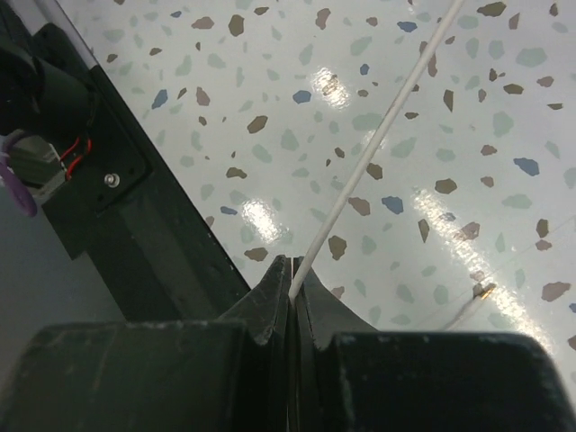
Measured point to point, the surface at (184,92) and the surface at (391,144) are 19.7 cm apart.
The distance from the camera to the surface at (16,242) is 35.6 cm.
Of the surface at (21,140) and the surface at (391,144), the more distant from the viewpoint is the surface at (21,140).
From the lens, the surface at (13,351) is about 34.7 cm away.
The real-world distance between the surface at (13,351) and the surface at (16,242) is approximately 10.8 cm.
